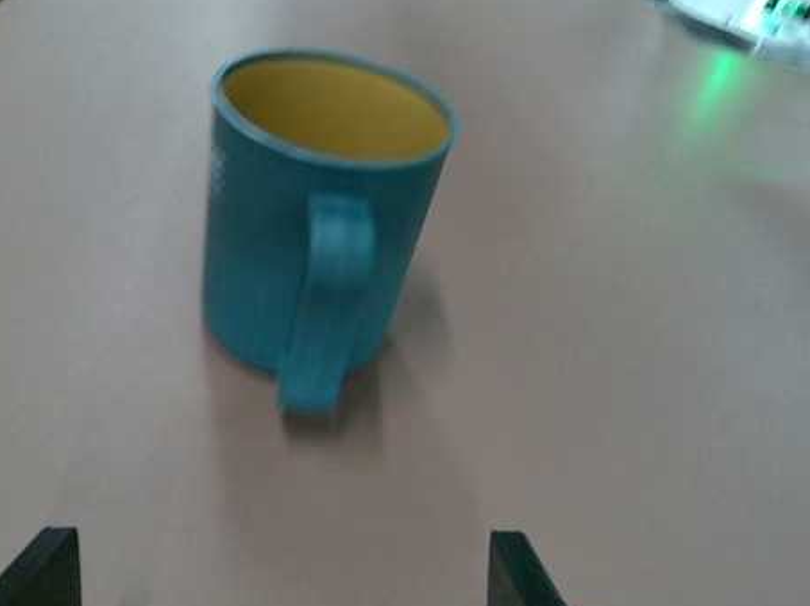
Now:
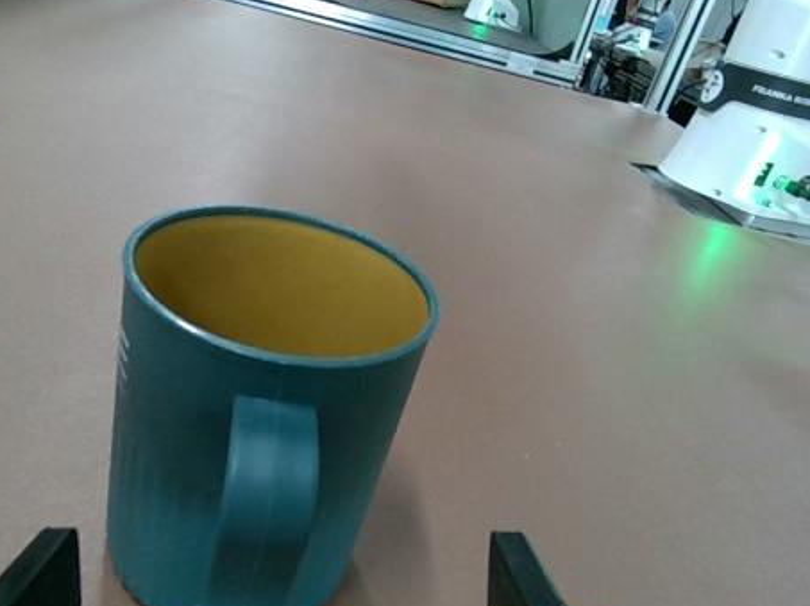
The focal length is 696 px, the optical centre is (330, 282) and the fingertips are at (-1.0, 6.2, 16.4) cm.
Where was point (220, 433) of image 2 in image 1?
[297, 222]
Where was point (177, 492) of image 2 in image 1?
[265, 269]
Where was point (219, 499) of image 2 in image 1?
[304, 262]
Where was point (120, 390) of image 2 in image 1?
[214, 198]
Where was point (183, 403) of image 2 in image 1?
[268, 201]
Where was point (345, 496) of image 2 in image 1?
[388, 271]
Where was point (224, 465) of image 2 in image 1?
[307, 238]
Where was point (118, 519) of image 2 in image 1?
[218, 292]
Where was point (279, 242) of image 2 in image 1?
[327, 78]
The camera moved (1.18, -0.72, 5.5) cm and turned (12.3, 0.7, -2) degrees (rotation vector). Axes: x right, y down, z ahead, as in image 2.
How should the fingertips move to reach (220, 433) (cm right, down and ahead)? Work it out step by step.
Match in image 1: (297, 222)
Lens distortion: small
Corrected for the turn = (297, 222) rotated by (-12.3, -0.7, 2) degrees = (288, 371)
Disparity in x = 288 - 220 = 68 px
Pixels from centre = 288 - 330 = -42 px
Depth = (focal length × move right - pixels from centre × move ahead) / disparity = (696 × 1.18 - (-42) × 5.5) / 68 = (821.28 - (-231)) / 68 = 1052.28 / 68 = 15.5 cm
Right of the camera = (x - centre x) × depth / focal length = (220 - 330) × 15.5 / 696 = -2.4 cm
Down from the camera = (y - centre y) × depth / focal length = (433 - 282) × 15.5 / 696 = 3.4 cm
Offset = (right, down, depth) - fingertips = (-2.4, 3.4, 15.5) - (-1.0, 6.2, 16.4) = (-1.4, -2.8, -0.9) cm
Is that point where the fingertips would close? no
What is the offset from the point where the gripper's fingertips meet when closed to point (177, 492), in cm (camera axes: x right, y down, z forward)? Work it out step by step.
Match in image 1: (265, 269)
Lens distortion: small
Corrected for the turn = (265, 269) rotated by (-12.3, -0.7, 2) degrees = (253, 418)
Disparity in x = 253 - 177 = 76 px
Pixels from centre = 253 - 330 = -77 px
Depth = (focal length × move right - pixels from centre × move ahead) / disparity = (696 × 1.18 - (-77) × 5.5) / 76 = (821.28 - (-423.5)) / 76 = 1244.78 / 76 = 16.4 cm
Right of the camera = (x - centre x) × depth / focal length = (177 - 330) × 16.4 / 696 = -3.6 cm
Down from the camera = (y - centre y) × depth / focal length = (492 - 282) × 16.4 / 696 = 4.9 cm
Offset = (right, down, depth) - fingertips = (-3.6, 4.9, 16.4) - (-1.0, 6.2, 16.4) = (-2.6, -1.3, 0.0) cm
Is that point where the fingertips would close? maybe
